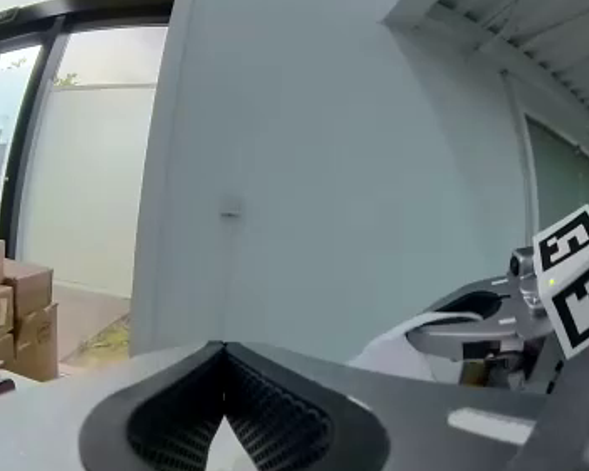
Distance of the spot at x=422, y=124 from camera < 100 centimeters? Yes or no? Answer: no
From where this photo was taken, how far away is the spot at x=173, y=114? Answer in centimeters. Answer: Depth: 89.0 centimeters.
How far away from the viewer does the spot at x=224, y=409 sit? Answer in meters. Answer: Looks like 0.098 meters.
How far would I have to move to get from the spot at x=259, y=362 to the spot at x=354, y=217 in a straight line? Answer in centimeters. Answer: Estimated: 106.0 centimeters.
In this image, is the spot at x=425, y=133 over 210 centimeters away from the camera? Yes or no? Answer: no
